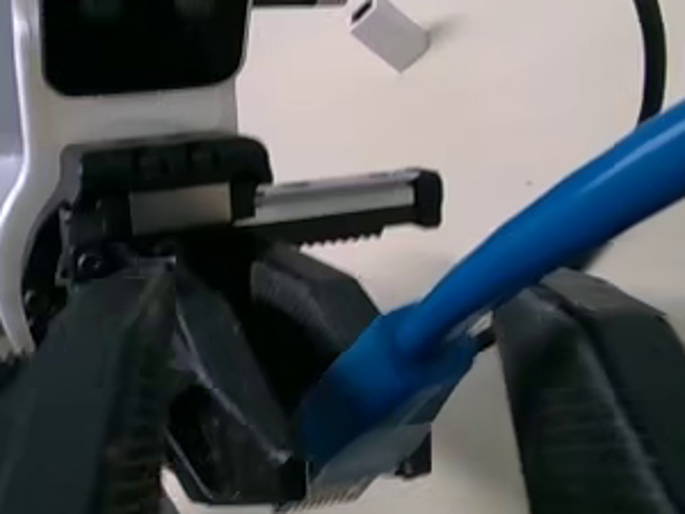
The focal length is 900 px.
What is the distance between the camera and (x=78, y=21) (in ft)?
0.52

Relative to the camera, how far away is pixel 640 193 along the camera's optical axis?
69 millimetres

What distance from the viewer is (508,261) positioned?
3.08 inches

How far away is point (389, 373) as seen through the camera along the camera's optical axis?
0.09 metres

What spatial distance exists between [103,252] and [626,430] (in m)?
0.11

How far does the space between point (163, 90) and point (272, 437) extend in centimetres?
9.3

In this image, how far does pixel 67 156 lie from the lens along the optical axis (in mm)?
169

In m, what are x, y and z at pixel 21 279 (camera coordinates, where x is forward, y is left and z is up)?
(0.178, 0.065, -0.005)

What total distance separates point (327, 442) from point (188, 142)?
92 mm

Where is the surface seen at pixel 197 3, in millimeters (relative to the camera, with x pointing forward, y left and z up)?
(165, 27, 48)

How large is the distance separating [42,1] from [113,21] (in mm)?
13

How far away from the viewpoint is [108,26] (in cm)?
16.0

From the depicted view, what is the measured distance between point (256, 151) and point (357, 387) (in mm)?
92

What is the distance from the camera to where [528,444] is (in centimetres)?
8.8

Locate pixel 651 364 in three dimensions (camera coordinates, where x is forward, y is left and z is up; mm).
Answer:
(75, -24, -8)

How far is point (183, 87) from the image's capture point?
0.574 feet

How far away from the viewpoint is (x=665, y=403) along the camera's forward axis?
7.2 centimetres
